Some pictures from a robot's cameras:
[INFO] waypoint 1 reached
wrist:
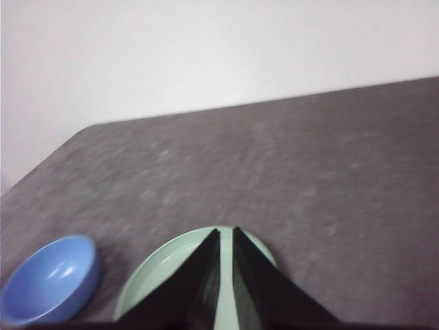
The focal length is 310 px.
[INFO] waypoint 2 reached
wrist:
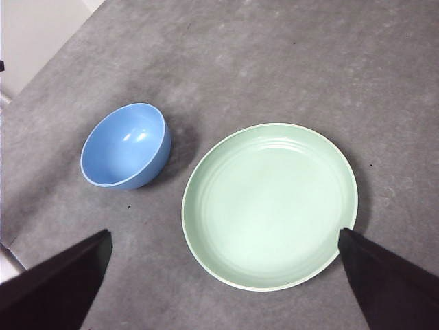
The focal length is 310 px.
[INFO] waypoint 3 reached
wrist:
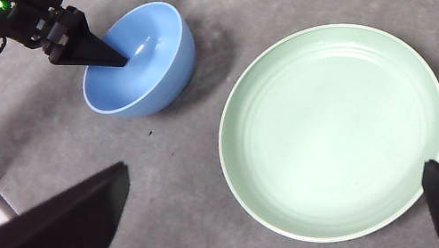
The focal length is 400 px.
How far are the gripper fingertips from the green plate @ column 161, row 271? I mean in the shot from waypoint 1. Estimated at 33.3cm.
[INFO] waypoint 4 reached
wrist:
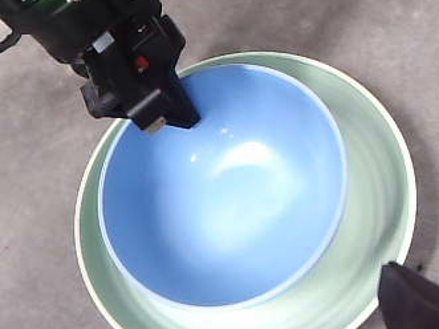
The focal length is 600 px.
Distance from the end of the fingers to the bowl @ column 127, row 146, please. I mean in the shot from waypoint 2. About 40.4cm straight-line.
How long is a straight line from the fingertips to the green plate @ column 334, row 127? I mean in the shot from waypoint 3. It's 25.0cm.
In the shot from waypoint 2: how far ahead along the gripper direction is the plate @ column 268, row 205 Approx. 22.0cm.
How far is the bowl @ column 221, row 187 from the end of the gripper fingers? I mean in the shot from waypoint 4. Close to 25.7cm.
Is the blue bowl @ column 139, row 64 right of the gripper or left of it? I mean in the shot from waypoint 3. left
